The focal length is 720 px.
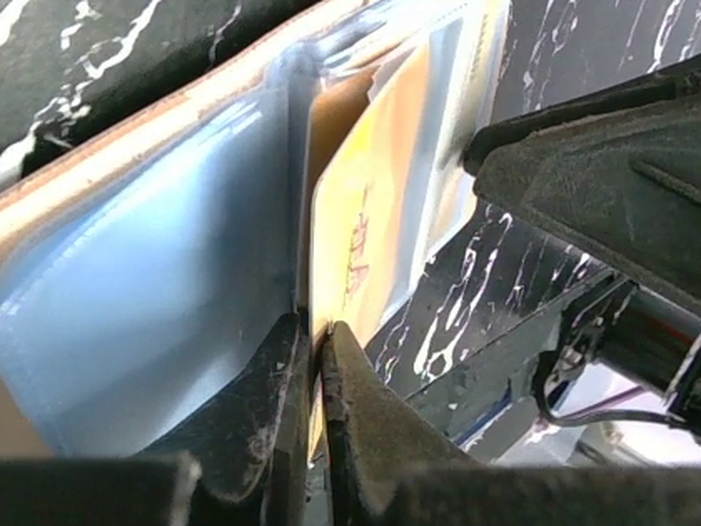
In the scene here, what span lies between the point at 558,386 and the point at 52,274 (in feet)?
1.484

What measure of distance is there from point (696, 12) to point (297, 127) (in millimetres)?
300

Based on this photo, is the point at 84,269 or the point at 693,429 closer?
the point at 84,269

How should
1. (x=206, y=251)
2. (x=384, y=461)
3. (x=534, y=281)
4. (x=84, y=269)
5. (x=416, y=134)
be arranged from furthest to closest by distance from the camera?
1. (x=534, y=281)
2. (x=416, y=134)
3. (x=206, y=251)
4. (x=84, y=269)
5. (x=384, y=461)

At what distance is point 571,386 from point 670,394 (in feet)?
0.229

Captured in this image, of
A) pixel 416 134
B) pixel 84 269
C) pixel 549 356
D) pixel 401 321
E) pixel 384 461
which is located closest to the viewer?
pixel 384 461

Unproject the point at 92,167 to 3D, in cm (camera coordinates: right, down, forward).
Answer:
(-3.8, -1.4, 10.3)

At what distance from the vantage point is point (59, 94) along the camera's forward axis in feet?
0.322

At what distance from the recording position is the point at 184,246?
0.122 metres

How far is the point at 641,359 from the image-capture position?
50.2 cm

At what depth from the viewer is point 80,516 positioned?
3.1cm

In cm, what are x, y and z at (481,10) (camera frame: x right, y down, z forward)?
(3.0, -5.8, 16.6)

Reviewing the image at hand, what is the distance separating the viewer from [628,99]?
0.186 metres

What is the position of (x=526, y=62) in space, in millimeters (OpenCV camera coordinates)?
(53, -61, 219)

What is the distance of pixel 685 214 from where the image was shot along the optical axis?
0.166 meters

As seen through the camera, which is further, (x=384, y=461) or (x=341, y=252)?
(x=341, y=252)

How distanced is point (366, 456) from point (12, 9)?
69mm

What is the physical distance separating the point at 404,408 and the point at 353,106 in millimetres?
65

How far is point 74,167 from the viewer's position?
10.0cm

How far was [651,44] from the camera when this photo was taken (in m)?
0.317

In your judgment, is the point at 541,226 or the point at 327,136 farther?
the point at 541,226

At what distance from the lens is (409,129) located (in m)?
0.157

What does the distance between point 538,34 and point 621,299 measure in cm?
33.0
